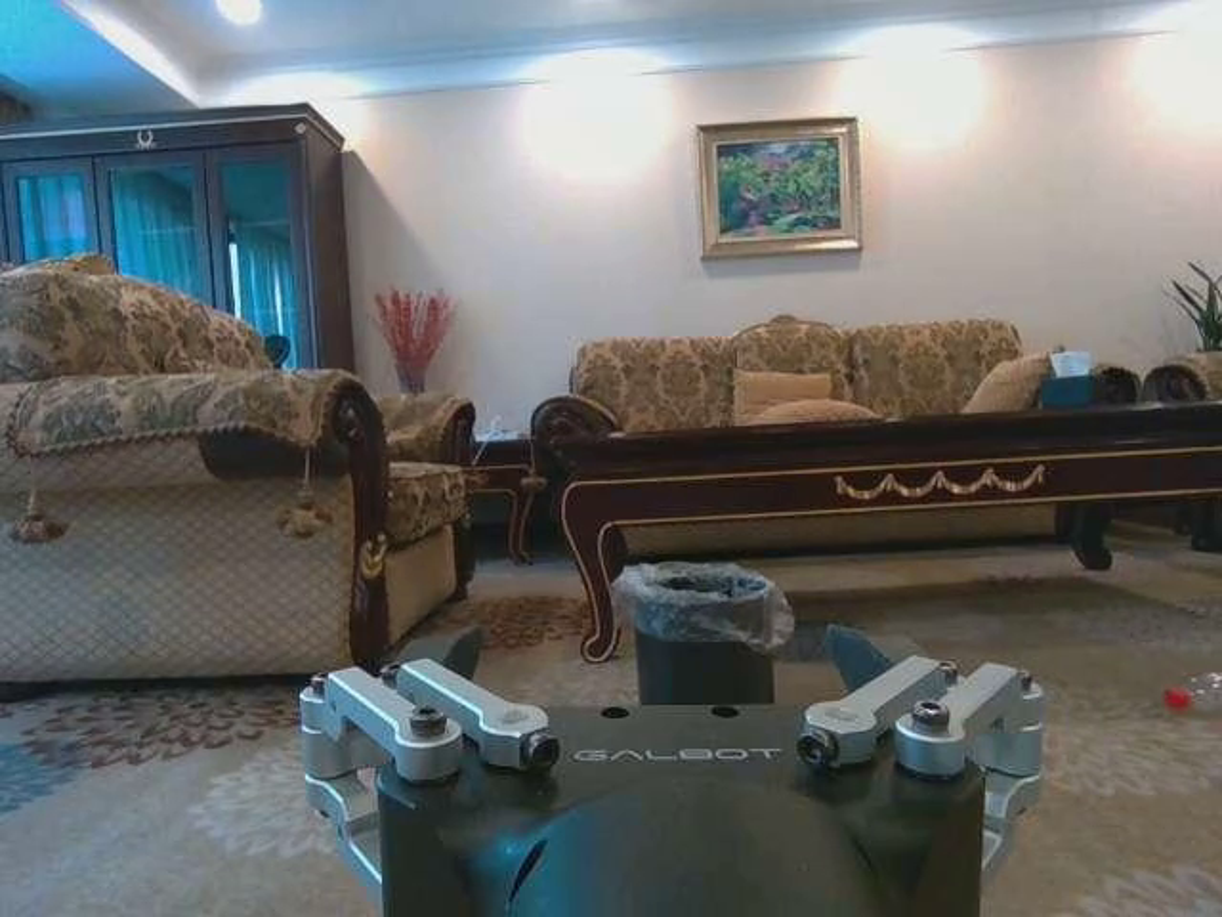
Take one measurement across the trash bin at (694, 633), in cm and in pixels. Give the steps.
Physical span ≈ 25.1 cm
Edges: (636, 633), (791, 633)
Span in pixels = 791 - 636 = 155 px
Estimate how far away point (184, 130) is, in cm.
339.5
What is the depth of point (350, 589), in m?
1.57
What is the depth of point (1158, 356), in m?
3.67
